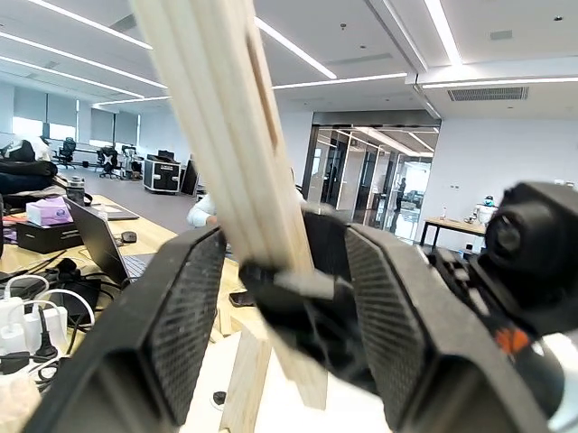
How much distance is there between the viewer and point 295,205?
0.106m

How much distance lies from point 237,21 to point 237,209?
0.180 ft

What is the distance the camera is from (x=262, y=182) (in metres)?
0.090

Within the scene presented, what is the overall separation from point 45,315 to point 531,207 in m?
0.680

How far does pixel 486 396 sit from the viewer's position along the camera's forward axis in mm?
45

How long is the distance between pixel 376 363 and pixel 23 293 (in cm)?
89.3

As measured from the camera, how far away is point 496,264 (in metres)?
0.155

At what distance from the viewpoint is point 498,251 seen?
0.497 ft

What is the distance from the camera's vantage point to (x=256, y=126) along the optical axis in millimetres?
82

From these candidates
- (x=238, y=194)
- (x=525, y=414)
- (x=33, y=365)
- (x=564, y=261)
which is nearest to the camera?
(x=525, y=414)

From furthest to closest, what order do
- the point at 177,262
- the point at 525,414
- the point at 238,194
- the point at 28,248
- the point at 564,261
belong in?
1. the point at 28,248
2. the point at 564,261
3. the point at 238,194
4. the point at 177,262
5. the point at 525,414

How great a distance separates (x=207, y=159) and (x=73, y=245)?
1.227 metres

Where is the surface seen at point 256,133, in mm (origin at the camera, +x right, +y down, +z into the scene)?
(-9, -28, 83)

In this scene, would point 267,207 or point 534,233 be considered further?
point 534,233

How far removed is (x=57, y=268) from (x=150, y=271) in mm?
930

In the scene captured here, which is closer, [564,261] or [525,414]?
[525,414]

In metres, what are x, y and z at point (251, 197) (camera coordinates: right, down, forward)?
(-0.012, -0.009, 0.092)

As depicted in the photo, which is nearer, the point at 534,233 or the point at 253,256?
the point at 253,256

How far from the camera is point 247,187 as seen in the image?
91 millimetres

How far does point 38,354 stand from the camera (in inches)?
17.80

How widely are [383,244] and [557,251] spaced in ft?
0.404

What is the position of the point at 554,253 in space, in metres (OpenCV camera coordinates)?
(0.132, 0.014, 0.135)

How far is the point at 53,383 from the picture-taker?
4.3 centimetres
